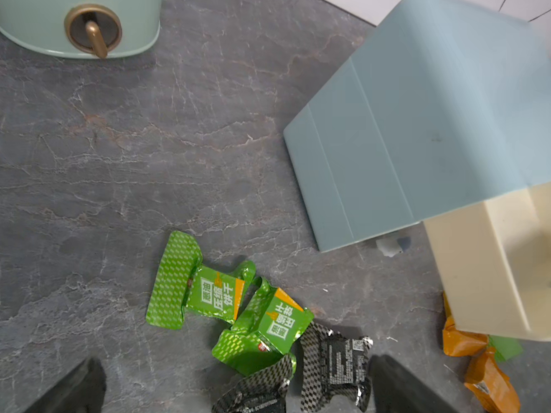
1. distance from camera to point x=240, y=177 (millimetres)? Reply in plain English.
In this image, the depth of point x=240, y=177 is roughly 276 mm.
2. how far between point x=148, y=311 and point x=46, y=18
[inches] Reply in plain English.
Measured point to point, point x=148, y=311 and point x=46, y=18 are 8.2 in apart.
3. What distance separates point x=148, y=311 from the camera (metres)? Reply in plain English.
In camera coordinates, point x=148, y=311 has a depth of 0.197 m.
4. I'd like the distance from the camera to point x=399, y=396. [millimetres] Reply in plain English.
The range from the camera to point x=399, y=396 is 82 mm.
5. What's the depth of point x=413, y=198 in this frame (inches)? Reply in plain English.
Along the camera's viewing axis, point x=413, y=198 is 8.0 in out.
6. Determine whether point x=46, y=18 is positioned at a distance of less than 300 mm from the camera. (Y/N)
Y
